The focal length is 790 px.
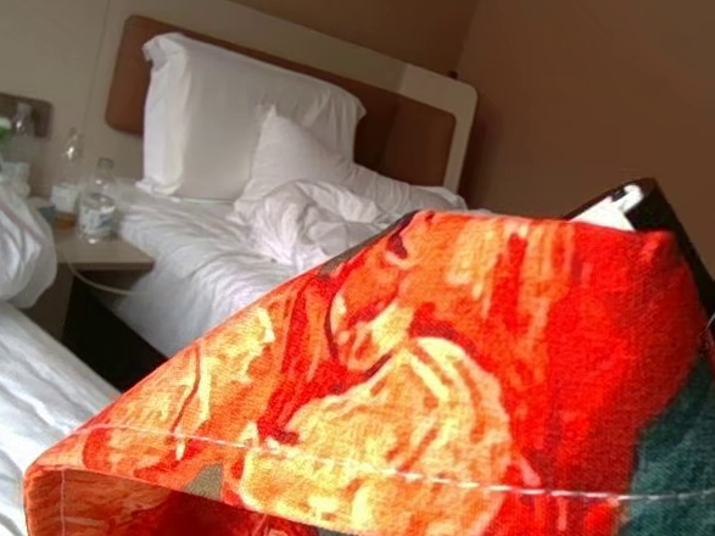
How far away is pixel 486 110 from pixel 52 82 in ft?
5.373

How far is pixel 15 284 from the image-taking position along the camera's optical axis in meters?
1.203

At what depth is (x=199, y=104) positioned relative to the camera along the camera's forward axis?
84.36 inches

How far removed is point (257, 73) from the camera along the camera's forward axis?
2.313 meters

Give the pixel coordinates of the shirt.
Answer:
(417, 403)

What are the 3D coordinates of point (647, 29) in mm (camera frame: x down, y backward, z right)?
(-812, -2655, 988)

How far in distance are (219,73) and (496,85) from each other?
1.267 metres

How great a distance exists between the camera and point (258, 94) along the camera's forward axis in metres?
2.296

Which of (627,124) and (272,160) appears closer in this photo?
(272,160)

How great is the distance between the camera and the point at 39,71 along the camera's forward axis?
1999 millimetres

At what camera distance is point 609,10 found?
107.93 inches

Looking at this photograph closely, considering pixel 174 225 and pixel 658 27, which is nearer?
pixel 174 225

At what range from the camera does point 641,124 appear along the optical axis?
268.2 cm

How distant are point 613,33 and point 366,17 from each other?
858 mm

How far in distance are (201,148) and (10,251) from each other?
1032 millimetres

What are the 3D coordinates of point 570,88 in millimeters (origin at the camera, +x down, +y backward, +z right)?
(-653, -2861, 778)

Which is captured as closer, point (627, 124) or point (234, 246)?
point (234, 246)

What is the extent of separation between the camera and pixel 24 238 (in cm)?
121.9
